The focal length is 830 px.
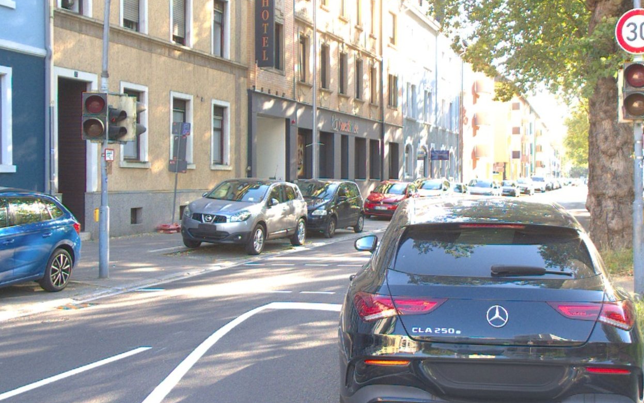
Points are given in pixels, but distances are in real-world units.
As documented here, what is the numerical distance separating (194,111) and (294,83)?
8015 mm

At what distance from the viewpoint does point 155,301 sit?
38.3ft

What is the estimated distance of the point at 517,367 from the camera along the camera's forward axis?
425 cm

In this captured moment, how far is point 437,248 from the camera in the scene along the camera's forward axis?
4647mm

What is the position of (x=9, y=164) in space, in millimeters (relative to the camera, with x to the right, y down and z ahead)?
(-6631, -759, 17882)

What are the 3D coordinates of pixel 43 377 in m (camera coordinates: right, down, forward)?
(-2.33, 1.40, 7.07)

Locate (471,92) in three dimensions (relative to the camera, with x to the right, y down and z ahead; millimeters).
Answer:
(13110, -9113, 72415)

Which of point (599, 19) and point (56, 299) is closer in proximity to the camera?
point (56, 299)

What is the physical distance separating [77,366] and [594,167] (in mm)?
11926

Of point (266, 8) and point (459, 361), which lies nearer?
point (459, 361)

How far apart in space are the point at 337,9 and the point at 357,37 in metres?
3.18

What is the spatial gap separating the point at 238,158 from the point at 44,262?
1611 centimetres

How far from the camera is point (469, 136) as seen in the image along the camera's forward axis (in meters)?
73.0

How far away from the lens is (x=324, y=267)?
15.8 metres

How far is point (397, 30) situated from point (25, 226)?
37.7 m

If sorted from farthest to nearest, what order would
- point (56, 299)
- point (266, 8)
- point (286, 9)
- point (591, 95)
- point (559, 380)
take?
point (286, 9)
point (266, 8)
point (591, 95)
point (56, 299)
point (559, 380)

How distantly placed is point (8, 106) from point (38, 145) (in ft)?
3.86

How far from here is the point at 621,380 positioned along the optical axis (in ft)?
13.7

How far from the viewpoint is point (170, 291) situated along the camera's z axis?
12.6 meters

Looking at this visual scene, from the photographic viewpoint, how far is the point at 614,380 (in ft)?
13.6

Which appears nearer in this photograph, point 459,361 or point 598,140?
point 459,361

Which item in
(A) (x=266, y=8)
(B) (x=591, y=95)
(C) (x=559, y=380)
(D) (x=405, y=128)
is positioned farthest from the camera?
(D) (x=405, y=128)

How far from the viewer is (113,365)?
734cm
